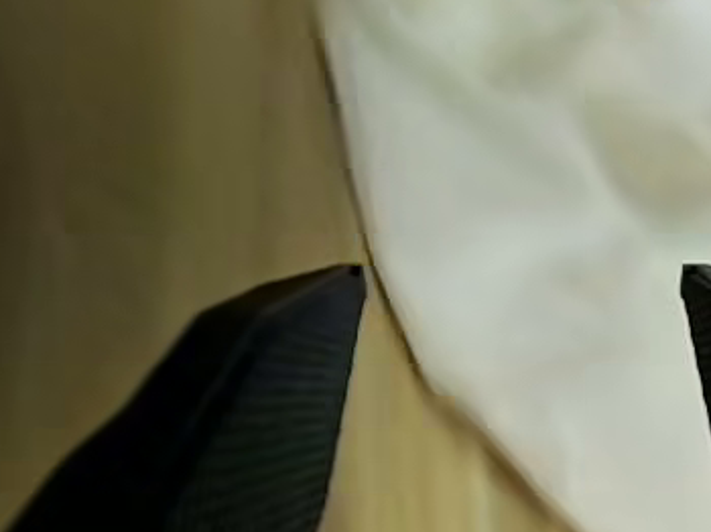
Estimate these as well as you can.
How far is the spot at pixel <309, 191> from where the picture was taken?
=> About 0.163 meters.
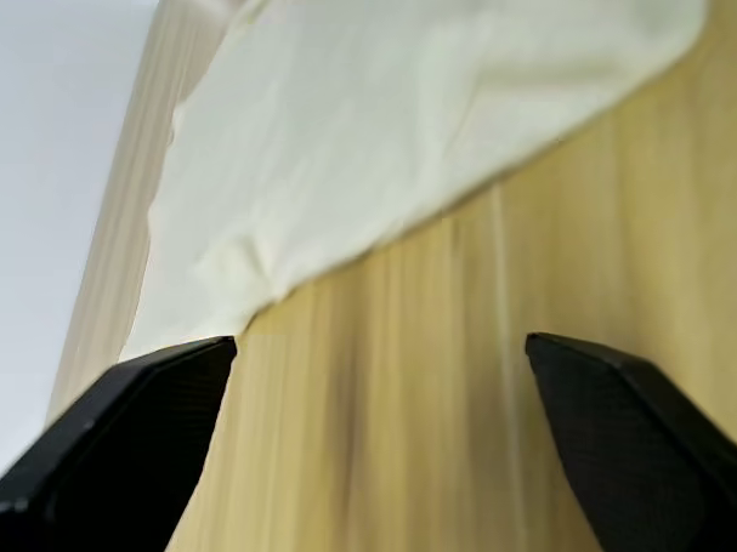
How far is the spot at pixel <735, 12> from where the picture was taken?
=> About 0.104 meters.
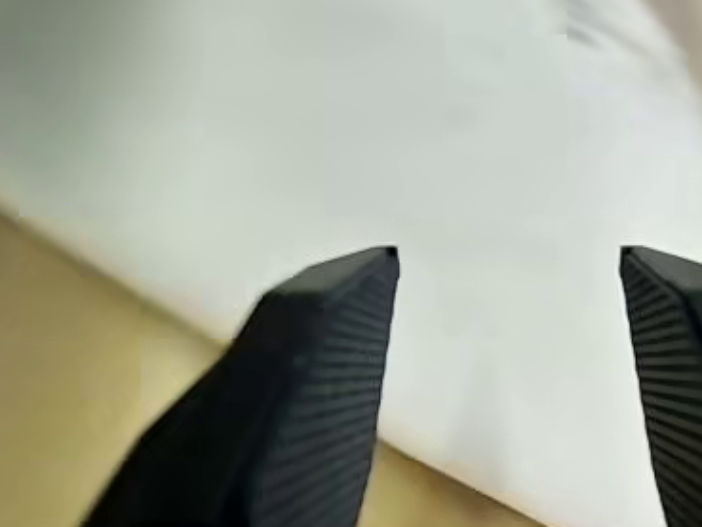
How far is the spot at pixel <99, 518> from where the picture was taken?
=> About 0.062 meters.
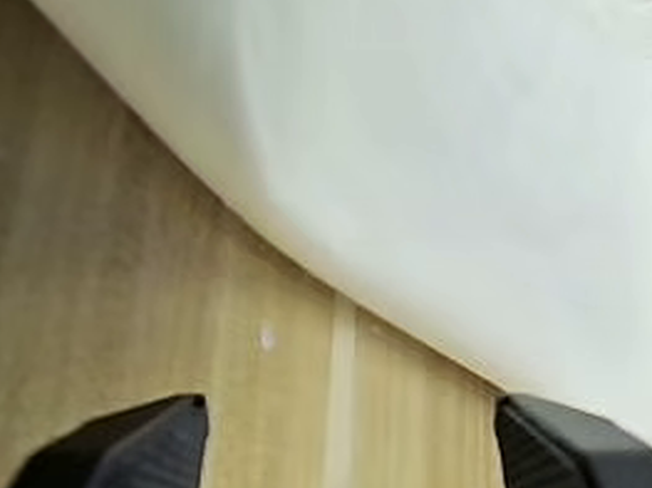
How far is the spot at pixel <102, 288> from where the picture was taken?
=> About 0.118 meters.
